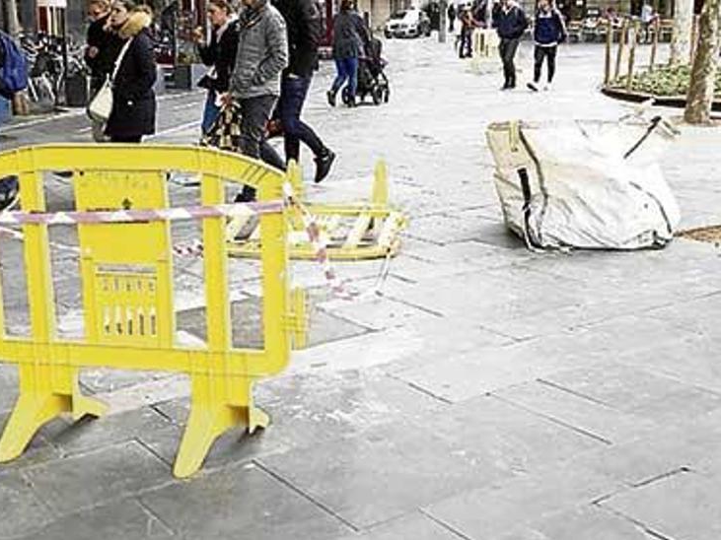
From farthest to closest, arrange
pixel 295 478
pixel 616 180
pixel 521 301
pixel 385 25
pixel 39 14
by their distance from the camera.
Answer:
pixel 385 25 > pixel 39 14 > pixel 616 180 > pixel 521 301 > pixel 295 478

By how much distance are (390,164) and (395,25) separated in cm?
3278

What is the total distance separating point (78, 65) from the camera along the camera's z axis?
1721cm

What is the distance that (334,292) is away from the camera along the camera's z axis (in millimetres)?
5647

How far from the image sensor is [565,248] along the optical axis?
6749mm

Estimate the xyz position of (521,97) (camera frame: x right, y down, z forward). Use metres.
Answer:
(2.54, -2.74, 17.23)

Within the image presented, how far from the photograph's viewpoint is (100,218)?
3.71m

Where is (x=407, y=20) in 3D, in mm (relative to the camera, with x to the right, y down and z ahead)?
(1820, -9626, 41880)

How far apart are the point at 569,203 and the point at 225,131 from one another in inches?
101

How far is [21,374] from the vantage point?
154 inches

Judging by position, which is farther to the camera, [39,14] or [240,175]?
[39,14]

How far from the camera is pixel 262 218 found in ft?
11.8

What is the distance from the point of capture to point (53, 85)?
16626 mm

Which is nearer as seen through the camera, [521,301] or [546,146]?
[521,301]

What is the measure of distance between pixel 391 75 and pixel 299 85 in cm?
1444

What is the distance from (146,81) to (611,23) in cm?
1726

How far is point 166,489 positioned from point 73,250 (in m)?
3.71

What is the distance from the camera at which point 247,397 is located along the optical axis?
378 cm

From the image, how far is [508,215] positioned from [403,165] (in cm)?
326

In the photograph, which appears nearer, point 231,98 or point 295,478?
point 295,478

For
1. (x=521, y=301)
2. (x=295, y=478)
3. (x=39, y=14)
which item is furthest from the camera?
(x=39, y=14)

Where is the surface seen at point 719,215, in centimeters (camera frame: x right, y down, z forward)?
(259, -39, 788)

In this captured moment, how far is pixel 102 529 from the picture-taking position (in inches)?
127
